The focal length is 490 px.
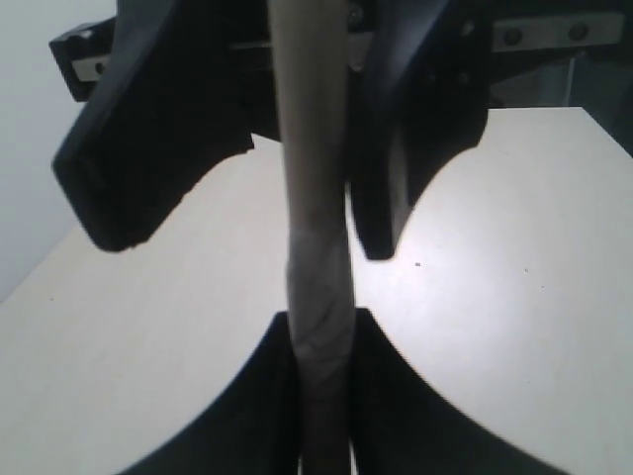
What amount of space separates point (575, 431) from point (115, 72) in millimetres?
346

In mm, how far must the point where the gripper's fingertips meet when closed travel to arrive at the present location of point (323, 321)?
35

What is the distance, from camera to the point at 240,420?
0.073 metres

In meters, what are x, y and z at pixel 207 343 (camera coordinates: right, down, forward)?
(-0.090, 0.107, 0.409)

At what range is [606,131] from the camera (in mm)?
711

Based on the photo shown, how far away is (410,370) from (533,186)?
57.0cm

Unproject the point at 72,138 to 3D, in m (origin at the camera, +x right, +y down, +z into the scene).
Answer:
(-0.047, -0.015, 0.095)

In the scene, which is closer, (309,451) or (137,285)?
(309,451)

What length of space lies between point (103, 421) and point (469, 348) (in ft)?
0.911

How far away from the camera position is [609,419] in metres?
0.323

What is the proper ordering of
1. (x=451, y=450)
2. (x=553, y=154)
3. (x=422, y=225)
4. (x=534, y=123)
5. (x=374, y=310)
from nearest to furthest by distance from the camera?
(x=451, y=450)
(x=374, y=310)
(x=422, y=225)
(x=553, y=154)
(x=534, y=123)

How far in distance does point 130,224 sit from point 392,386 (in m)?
0.064

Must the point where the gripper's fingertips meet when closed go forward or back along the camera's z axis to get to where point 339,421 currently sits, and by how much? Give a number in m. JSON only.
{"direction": "back", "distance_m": 0.025}

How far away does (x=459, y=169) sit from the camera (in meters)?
0.645

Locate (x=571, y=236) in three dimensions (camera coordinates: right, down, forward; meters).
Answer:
(0.263, 0.021, 0.503)

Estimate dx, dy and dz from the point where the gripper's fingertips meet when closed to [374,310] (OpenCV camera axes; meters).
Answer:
(0.051, 0.051, 0.307)

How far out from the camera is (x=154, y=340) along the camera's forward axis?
1.364ft

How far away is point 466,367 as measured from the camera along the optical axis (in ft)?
1.208

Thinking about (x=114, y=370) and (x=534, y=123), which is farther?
(x=534, y=123)

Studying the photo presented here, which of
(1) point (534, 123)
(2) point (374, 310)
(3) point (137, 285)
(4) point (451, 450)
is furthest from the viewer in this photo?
(1) point (534, 123)

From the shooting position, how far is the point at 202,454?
6.4 cm

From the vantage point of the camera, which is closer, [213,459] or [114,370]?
[213,459]

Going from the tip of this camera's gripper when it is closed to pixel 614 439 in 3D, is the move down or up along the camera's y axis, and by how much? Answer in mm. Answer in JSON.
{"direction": "down", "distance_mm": 110}

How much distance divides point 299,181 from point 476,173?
0.596m

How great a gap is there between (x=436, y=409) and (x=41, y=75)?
555 mm

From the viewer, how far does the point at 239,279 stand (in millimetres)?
479

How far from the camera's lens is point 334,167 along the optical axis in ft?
0.259
